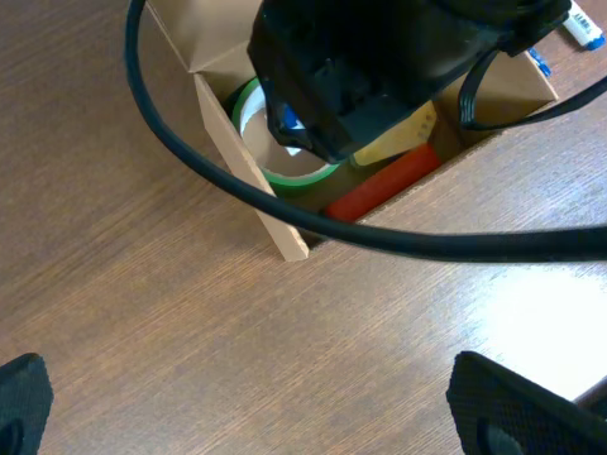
The blue marker at [589, 36] is the target. How far do I shift sideways and vertically to align? Tell me briefly. Answer: Roughly 29.2 cm to the right and 6.7 cm up.
If the end effector travels 13 cm straight along where it's pointed, does it stop short of the blue marker at [589, 36]? Write 1 for yes and 0 for no. Answer: 1
